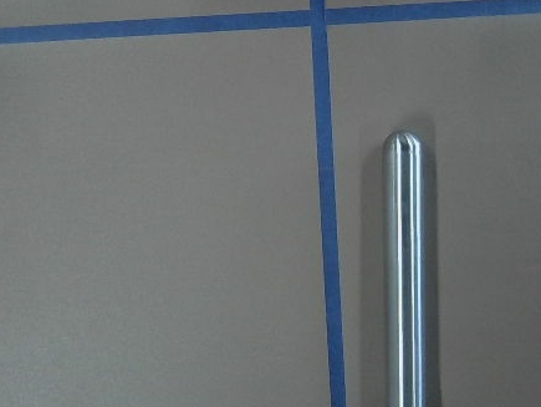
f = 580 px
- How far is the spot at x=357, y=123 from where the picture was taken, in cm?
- approximately 35.8 cm
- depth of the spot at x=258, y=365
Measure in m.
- approximately 0.379 m
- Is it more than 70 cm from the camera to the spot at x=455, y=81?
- no
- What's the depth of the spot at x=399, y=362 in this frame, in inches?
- approximately 14.1 in
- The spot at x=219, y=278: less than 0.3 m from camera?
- no
